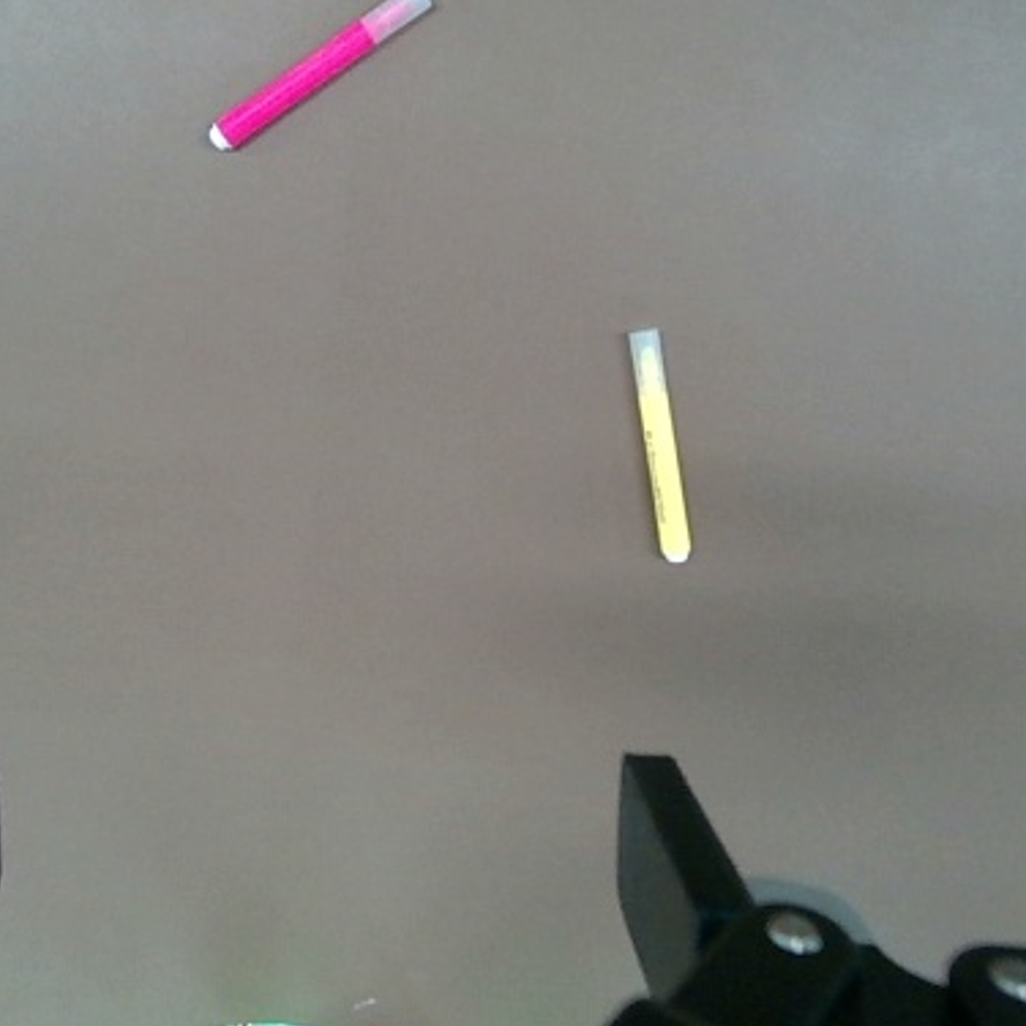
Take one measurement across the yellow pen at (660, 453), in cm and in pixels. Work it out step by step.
Physical size ~ 13.5 cm
Endpoints: (642, 332), (677, 564)
Size in pixels = sqrt((677 - 642)**2 + (564 - 332)**2) = 235 px
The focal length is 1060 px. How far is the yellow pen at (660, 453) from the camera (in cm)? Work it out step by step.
Depth = focal length * physical size / size in pixels = 1060 * 13.5 / 235 = 60.9 cm
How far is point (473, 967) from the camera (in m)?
0.658
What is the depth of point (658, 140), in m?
0.560
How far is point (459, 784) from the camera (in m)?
0.634
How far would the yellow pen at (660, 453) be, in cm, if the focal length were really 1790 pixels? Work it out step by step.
Depth = focal length * physical size / size in pixels = 1790 * 13.5 / 235 = 102.8 cm
